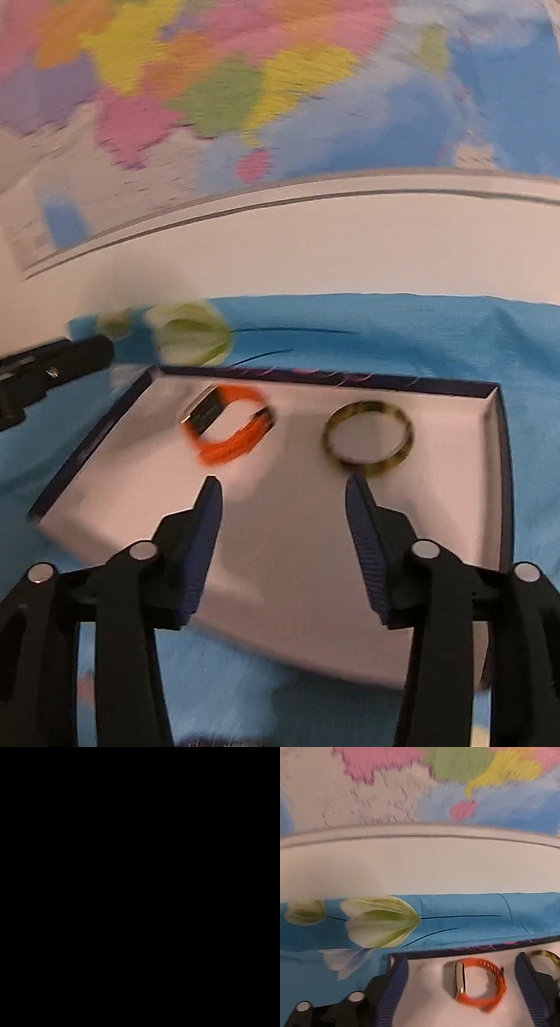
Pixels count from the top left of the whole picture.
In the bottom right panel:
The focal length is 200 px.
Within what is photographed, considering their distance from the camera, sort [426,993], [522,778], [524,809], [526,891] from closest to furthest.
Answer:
[426,993] → [522,778] → [524,809] → [526,891]

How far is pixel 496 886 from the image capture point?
31.1 cm

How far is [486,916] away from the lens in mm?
304

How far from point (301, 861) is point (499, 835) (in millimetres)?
309

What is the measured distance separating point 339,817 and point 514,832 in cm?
25.4

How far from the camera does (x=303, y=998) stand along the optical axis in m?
0.187

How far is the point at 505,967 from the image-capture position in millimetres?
228

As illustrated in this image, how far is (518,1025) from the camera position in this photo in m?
0.156

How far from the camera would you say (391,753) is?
0.700ft

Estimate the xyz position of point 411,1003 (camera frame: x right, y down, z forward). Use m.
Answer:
(-0.015, 0.127, 0.192)

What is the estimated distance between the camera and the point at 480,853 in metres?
0.284

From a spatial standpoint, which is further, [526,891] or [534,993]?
[526,891]

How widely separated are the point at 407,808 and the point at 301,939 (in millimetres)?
280

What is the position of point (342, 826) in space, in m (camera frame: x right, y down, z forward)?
(-0.111, -0.086, 0.257)

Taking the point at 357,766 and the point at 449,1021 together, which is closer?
the point at 449,1021

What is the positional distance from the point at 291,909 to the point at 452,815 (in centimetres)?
30.1

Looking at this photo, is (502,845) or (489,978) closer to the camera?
(489,978)

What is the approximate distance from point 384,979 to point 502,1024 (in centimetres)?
15.6

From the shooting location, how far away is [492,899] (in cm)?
30.5

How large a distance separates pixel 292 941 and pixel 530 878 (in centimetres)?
44.4

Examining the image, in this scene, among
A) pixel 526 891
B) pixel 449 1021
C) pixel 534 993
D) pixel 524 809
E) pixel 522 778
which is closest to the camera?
pixel 534 993

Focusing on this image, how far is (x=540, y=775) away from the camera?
220mm

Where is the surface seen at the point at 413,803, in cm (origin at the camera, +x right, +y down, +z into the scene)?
(-1.3, -11.0, 24.8)
